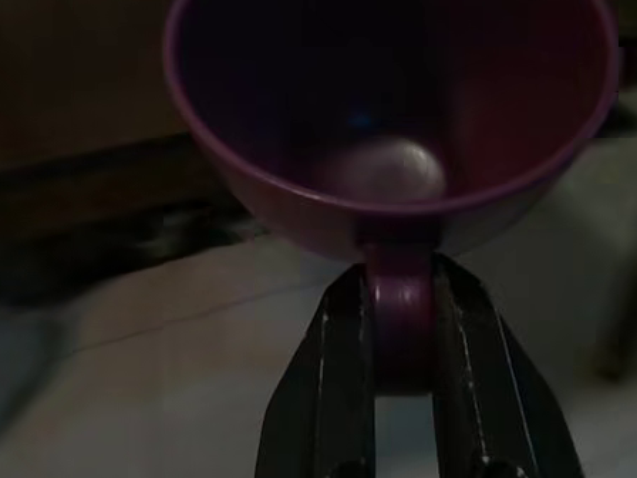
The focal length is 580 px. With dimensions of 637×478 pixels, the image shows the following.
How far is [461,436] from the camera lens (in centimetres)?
7.3

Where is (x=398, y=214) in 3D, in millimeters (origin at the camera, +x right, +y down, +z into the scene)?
(13, -4, 93)

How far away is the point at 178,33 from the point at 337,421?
2.89 inches

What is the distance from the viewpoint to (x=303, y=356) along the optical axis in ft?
0.296

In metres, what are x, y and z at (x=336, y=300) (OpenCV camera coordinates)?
(0.003, 0.010, 0.092)

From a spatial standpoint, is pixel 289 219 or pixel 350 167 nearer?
pixel 289 219

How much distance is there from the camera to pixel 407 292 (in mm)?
92

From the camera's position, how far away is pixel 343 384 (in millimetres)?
76

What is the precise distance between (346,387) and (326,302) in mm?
21

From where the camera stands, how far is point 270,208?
107 millimetres

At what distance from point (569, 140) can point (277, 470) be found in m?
0.069

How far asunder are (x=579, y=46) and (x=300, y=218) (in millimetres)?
59

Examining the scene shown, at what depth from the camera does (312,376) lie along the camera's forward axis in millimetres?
80

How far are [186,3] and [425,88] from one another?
7.2 cm

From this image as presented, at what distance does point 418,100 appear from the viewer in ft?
0.515

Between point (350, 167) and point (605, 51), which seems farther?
point (350, 167)

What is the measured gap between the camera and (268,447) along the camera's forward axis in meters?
0.084

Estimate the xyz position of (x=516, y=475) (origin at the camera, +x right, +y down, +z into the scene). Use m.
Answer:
(0.023, 0.027, 0.067)

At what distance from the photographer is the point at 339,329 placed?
0.281 ft
